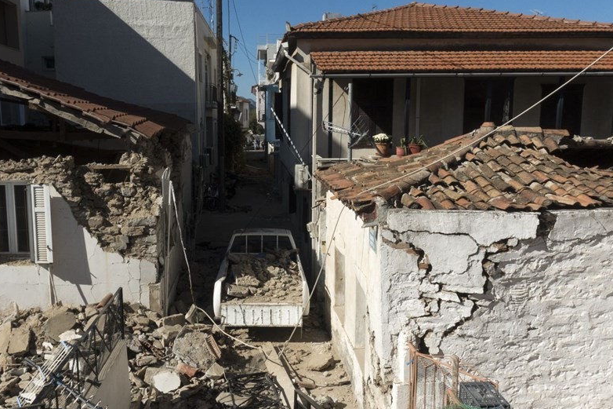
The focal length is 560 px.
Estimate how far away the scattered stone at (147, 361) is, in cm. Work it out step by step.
Opposite edges: (135, 360), (157, 360)
Actual size ≈ 36.2 cm
Size in pixels = 157 - 135 = 22 px
Distance = focal length * actual size / size in pixels = 560 * 36.2 / 22 = 921.5 cm
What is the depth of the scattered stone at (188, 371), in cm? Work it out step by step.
Opposite edges: (176, 365), (196, 374)
Actual size ≈ 33.3 cm
Size in pixels = sqrt((196 - 176)^2 + (374 - 365)^2) = 22 px
Distance = focal length * actual size / size in pixels = 560 * 33.3 / 22 = 847.6 cm
